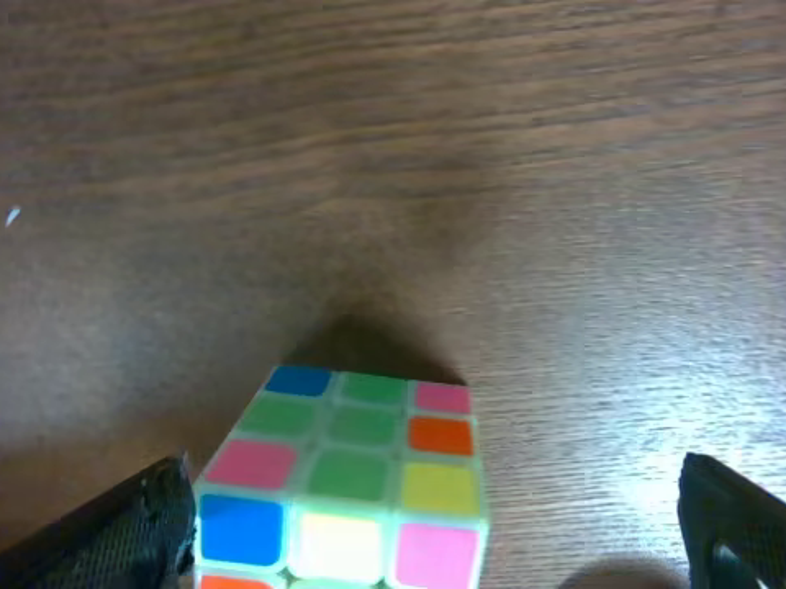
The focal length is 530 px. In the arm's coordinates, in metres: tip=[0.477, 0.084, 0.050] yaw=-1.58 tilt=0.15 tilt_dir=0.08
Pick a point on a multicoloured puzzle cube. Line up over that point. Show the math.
Multicoloured puzzle cube: pixel (341, 491)
Going straight down, the gripper lands at: (425, 360)
Offset right in the picture ~ -0.016 m
Offset up in the picture ~ -0.005 m
Picture right, in the arm's axes = (cos(yaw), sin(yaw)) = (cos(-1.58), sin(-1.58)) = (-0.009, -1.000)
Picture up, in the arm's axes = (-sin(yaw), cos(yaw)) = (1.000, -0.009)
Move = offset right * picture right + offset up * picture up = -0.016 * (-0.009, -1.000) + (-0.005) * (1.000, -0.009) = (-0.005, 0.016) m
Target = tip + move = (0.477, 0.084) + (-0.005, 0.016) = (0.472, 0.100) m
Distance to move = sqrt((-0.005)**2 + 0.016**2) = 0.017 m
Lined up to begin with (within 0.02 m)? 0.017 < 0.02, so yes
